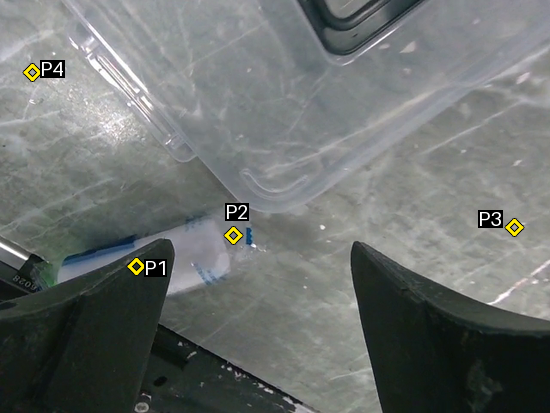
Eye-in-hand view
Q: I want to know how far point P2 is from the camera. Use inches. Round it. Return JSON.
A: {"estimate_in": 8}
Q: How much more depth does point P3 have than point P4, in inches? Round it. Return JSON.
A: {"estimate_in": 3}
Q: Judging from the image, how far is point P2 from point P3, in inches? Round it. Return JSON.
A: {"estimate_in": 7}
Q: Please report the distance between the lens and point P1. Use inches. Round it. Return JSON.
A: {"estimate_in": 4}
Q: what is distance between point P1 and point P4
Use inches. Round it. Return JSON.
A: {"estimate_in": 4}
